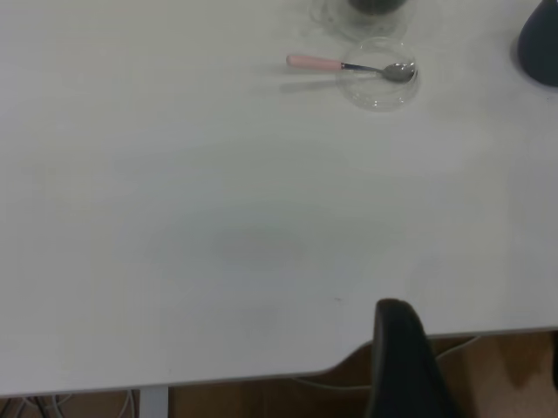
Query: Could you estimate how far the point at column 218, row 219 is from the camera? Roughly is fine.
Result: ~50 cm
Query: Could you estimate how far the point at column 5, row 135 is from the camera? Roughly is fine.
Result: ~53 cm
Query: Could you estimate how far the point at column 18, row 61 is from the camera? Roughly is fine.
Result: ~57 cm
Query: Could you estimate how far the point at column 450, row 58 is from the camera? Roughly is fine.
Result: ~59 cm
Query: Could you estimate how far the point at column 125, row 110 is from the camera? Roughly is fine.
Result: ~55 cm
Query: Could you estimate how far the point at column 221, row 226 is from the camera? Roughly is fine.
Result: ~50 cm
